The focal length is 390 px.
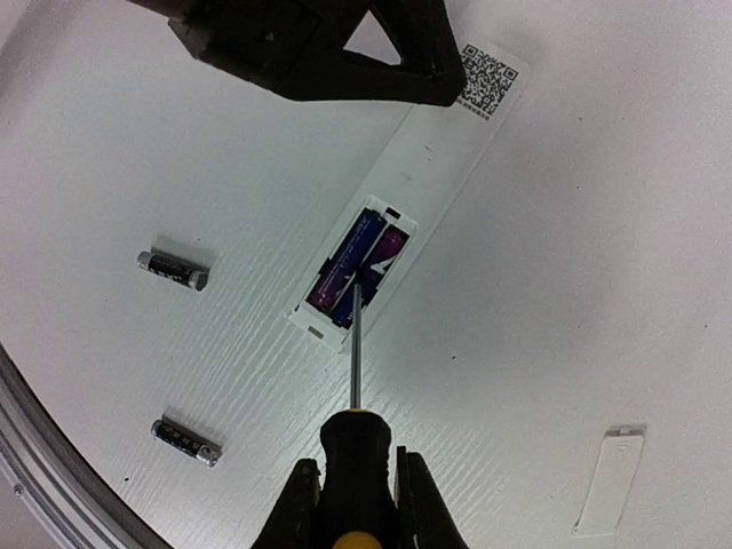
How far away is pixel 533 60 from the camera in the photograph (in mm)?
154

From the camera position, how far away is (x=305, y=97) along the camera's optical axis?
0.317 ft

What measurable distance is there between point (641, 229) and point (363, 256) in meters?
0.129

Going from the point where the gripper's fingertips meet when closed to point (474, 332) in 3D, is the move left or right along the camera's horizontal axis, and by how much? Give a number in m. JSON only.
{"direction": "right", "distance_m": 0.051}

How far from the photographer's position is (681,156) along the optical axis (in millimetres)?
140

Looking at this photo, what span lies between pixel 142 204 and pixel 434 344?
17.1cm

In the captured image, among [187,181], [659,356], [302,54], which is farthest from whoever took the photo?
[187,181]

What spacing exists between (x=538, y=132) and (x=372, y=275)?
0.099 m

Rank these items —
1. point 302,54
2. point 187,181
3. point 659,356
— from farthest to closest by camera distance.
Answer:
point 187,181
point 659,356
point 302,54

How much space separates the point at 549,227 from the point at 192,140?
181 millimetres

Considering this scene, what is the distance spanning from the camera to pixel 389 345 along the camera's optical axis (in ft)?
0.563

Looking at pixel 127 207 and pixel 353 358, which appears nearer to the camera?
pixel 353 358

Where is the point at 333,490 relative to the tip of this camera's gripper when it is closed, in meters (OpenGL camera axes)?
(-0.005, 0.004, 0.015)

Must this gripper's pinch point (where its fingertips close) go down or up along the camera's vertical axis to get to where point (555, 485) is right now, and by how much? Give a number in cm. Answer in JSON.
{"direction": "down", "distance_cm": 5.1}

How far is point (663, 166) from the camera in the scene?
0.469 feet

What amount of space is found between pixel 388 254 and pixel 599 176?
0.104 meters

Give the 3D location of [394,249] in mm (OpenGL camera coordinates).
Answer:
(15, 11, -167)

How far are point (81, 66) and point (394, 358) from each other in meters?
0.288

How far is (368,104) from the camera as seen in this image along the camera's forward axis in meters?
0.170

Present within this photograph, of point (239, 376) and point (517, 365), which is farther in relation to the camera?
point (239, 376)

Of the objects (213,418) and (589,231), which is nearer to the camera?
(589,231)

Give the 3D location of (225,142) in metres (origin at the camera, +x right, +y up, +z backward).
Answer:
(-0.067, 0.067, -0.184)

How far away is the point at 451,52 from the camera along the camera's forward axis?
0.386 ft

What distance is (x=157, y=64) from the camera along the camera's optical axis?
0.634 feet

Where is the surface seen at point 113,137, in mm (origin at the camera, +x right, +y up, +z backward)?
(-150, 85, -200)

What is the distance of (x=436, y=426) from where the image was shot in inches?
6.63

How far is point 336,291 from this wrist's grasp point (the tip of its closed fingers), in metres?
0.089
